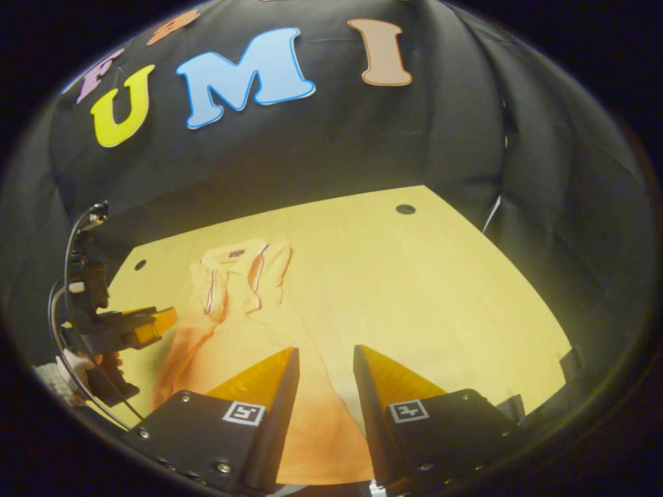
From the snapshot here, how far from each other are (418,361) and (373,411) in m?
0.23

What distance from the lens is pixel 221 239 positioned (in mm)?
591

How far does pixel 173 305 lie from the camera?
0.38 metres

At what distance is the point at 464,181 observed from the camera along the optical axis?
1.966 ft

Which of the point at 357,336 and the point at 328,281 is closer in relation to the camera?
the point at 357,336

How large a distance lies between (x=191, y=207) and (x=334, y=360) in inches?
25.89

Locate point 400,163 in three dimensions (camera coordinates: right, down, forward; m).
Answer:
(0.220, -0.306, 0.634)

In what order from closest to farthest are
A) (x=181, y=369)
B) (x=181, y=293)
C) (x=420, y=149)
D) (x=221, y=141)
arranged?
(x=181, y=369)
(x=181, y=293)
(x=221, y=141)
(x=420, y=149)

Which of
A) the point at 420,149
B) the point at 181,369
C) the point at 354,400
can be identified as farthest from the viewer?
the point at 420,149

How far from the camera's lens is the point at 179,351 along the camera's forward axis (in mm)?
278

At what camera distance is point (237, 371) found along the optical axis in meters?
0.26

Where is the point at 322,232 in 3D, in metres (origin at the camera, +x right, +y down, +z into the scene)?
(-0.021, -0.044, 0.550)

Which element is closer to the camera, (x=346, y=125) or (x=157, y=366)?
(x=157, y=366)

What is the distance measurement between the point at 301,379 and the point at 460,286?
0.31m

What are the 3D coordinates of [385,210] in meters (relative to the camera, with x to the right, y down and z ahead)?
(0.151, -0.123, 0.602)

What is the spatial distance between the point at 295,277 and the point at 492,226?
2.212 feet

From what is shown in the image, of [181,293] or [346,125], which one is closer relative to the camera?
[181,293]

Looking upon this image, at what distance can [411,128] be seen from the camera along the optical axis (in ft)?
1.80

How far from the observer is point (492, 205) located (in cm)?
59.8

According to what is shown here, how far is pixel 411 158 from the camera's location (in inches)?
24.52

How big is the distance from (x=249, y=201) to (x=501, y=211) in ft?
2.67

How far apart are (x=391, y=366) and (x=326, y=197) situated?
24.91 inches

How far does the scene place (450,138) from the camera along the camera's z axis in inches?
20.75
